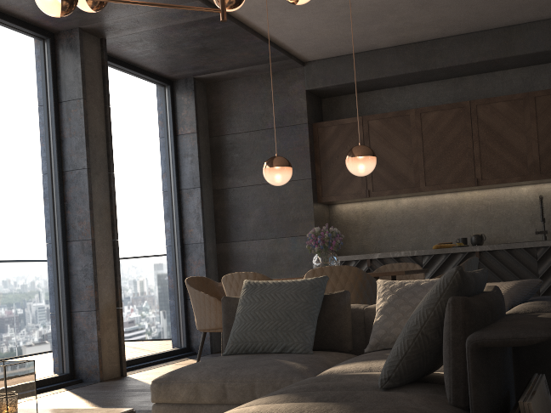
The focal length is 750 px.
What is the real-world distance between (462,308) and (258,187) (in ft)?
19.8

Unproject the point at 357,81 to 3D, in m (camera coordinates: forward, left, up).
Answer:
(7.89, -0.86, 1.30)

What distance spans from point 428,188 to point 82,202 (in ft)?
11.2

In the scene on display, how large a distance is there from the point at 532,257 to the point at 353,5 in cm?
284

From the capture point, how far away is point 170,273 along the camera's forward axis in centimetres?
802

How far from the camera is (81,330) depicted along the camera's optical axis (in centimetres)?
638

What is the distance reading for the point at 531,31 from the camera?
23.6ft

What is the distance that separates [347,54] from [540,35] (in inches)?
76.1

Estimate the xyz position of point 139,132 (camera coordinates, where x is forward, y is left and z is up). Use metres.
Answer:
(7.77, 1.37, 0.75)

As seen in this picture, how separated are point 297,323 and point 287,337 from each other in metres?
0.09

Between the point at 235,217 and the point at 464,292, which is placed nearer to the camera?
the point at 464,292

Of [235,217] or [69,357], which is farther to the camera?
[235,217]

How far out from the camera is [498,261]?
7077 millimetres

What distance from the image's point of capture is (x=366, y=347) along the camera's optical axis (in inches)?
151

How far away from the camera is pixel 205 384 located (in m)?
3.52

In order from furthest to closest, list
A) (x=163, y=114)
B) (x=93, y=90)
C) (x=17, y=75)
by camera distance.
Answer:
(x=163, y=114) → (x=93, y=90) → (x=17, y=75)

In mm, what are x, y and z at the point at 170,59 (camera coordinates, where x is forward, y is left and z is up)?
(7630, 1038, 1450)

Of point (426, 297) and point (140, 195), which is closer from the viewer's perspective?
point (426, 297)

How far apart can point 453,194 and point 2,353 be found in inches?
184

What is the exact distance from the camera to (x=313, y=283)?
4082mm

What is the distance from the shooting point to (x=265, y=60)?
784 centimetres

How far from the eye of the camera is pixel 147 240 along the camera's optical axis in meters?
7.69

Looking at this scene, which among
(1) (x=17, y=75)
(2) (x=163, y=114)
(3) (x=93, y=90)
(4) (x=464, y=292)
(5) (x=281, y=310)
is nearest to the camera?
(4) (x=464, y=292)
